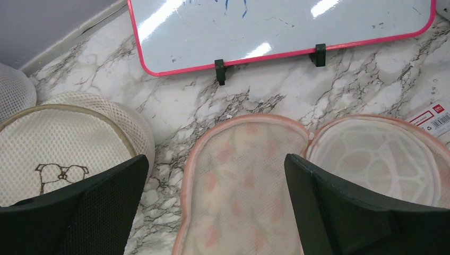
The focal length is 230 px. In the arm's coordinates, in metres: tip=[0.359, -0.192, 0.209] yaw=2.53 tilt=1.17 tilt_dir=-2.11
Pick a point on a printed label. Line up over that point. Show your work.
Printed label: at (432, 119)
Where the gripper would land: (243, 180)
Offset right in the image ≈ 0.248 m
Offset up in the image ≈ 0.071 m
Image right, in the arm's axes = (cos(yaw), sin(yaw)) = (cos(2.53), sin(2.53)) = (-0.819, 0.574)
Image up, in the arm's axes = (-sin(yaw), cos(yaw)) = (-0.574, -0.819)
Move = offset right × image right + offset up × image up = 0.248 × (-0.819, 0.574) + 0.071 × (-0.574, -0.819) = (-0.244, 0.084) m
Target = tip + move = (0.359, -0.192) + (-0.244, 0.084) = (0.115, -0.108) m
Distance to move = √((-0.244)² + 0.084²) = 0.258 m
Lined up before moving (within 0.02 m)? 0.258 ≥ 0.02, so no
